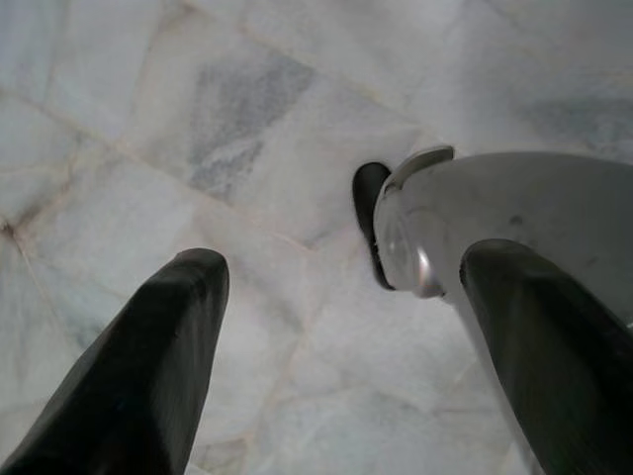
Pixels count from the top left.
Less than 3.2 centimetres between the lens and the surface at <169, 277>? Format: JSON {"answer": false}
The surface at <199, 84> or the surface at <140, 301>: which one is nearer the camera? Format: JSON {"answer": "surface at <140, 301>"}
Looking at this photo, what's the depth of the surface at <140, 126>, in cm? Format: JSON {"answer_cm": 62.0}
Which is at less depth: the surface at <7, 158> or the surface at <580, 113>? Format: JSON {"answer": "surface at <580, 113>"}
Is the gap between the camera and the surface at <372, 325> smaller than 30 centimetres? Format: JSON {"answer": false}
